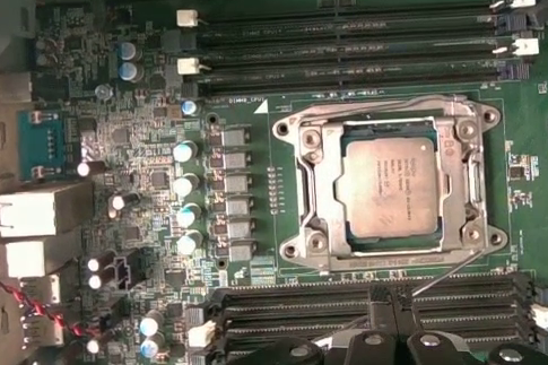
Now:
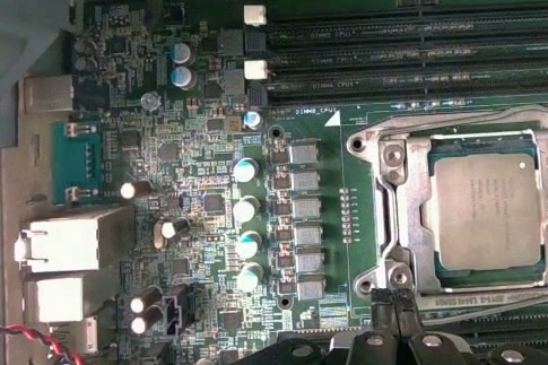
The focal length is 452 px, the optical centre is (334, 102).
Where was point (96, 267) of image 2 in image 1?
[54, 233]
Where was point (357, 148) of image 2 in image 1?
[282, 132]
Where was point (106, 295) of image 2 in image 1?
[69, 256]
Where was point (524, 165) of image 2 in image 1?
[425, 147]
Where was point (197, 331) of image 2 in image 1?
[147, 287]
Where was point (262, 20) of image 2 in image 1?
[193, 23]
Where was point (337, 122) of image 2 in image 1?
[265, 110]
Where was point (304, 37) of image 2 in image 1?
[235, 36]
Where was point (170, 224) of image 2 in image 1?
[119, 197]
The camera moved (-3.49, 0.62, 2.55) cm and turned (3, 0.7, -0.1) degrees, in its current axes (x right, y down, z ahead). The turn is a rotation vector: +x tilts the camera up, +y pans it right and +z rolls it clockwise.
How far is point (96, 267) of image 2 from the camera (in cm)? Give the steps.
Match in image 1: (54, 233)
Lens distortion: small
Without the rotation = (54, 233) rotated by (-3, -0.7, 0.1) degrees = (41, 260)
Parallax in x = 41 - 96 = -55 px
Pixels from centre = 41 - 334 = -293 px
Depth = (focal length × move right - pixels from centre × move ahead) / parallax = (452 × (-3.49) - (-293) × 2.55) / (-55) = (-1577.48 - (-747.15)) / (-55) = -830.33 / (-55) = 15.1 cm
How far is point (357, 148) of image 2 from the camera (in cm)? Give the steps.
Match in image 1: (282, 132)
Lens distortion: small
Without the rotation = (282, 132) rotated by (-3, -0.7, 0.1) degrees = (276, 156)
Parallax in x = 276 - 357 = -81 px
Pixels from centre = 276 - 334 = -58 px
Depth = (focal length × move right - pixels from centre × move ahead) / parallax = (452 × (-3.49) - (-58) × 2.55) / (-81) = (-1577.48 - (-147.9)) / (-81) = -1429.58 / (-81) = 17.6 cm
